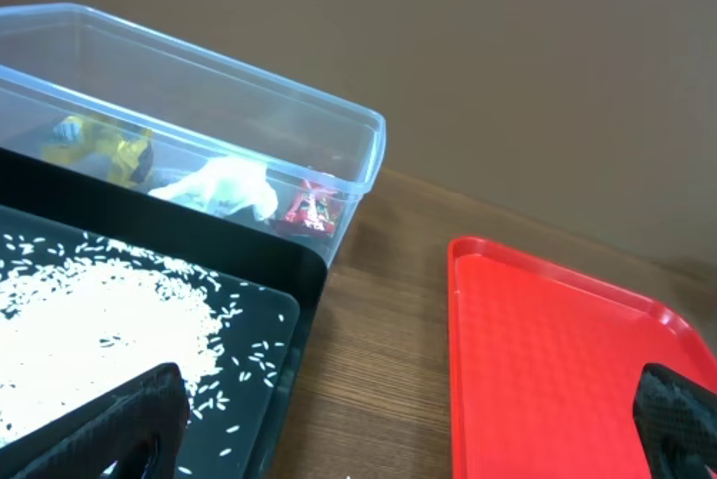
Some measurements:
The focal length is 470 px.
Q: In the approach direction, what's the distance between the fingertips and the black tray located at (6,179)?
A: 21.6 cm.
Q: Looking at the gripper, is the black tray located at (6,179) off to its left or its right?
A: Left.
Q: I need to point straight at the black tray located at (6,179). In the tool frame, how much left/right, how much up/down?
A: Left: 27.3 cm, down: 3.6 cm.
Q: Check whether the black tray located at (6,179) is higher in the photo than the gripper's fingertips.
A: Yes.
